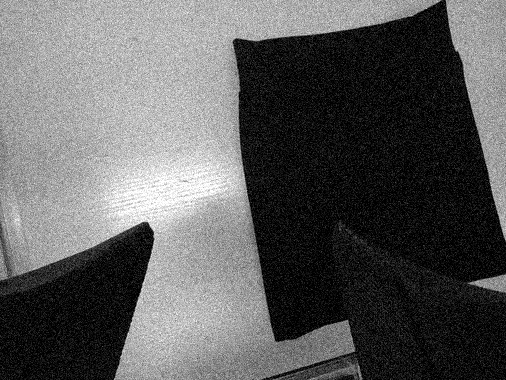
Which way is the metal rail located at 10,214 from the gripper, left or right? left
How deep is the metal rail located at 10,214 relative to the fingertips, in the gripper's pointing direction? about 10.6 cm
